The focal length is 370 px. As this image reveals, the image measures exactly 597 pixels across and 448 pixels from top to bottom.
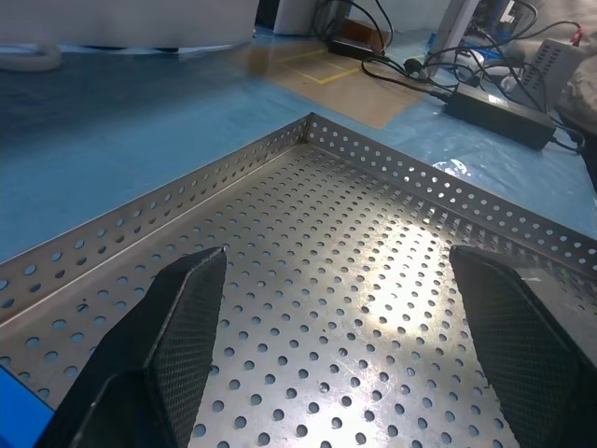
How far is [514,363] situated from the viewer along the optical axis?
73mm

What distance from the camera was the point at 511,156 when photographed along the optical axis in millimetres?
647

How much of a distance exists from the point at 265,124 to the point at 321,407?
1.228ft

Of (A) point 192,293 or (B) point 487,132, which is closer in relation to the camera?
(A) point 192,293

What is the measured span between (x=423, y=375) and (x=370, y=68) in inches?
32.10

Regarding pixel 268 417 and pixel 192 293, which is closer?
pixel 192 293

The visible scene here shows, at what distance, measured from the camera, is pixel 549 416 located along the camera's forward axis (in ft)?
0.209

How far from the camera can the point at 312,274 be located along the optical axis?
0.290m

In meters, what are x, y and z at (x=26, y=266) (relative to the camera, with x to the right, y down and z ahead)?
(-0.153, 0.024, 0.206)

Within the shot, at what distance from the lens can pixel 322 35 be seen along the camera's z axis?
38.04 inches

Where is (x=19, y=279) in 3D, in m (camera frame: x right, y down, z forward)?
(-0.156, 0.031, 0.204)

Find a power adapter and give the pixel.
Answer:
(495,110)

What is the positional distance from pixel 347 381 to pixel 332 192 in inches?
8.58

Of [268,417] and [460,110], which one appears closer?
[268,417]

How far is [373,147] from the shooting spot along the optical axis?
44.6 cm

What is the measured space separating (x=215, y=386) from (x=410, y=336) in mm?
143

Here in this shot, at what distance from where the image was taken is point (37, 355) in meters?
0.191

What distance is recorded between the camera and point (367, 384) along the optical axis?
0.748 ft
